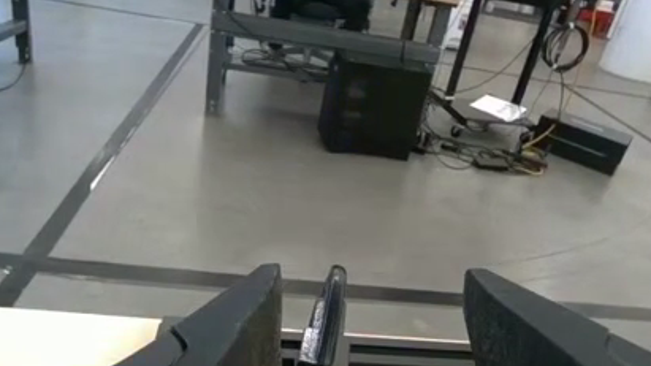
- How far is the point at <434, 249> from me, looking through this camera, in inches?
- approximately 60.7 inches
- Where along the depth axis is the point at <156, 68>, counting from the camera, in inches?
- approximately 99.8 inches
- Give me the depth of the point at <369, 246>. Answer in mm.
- approximately 1504 millimetres
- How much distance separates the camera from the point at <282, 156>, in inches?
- approximately 76.7 inches
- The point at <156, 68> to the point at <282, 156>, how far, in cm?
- approximately 100.2 centimetres
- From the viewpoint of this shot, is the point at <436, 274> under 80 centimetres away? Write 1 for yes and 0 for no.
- 0
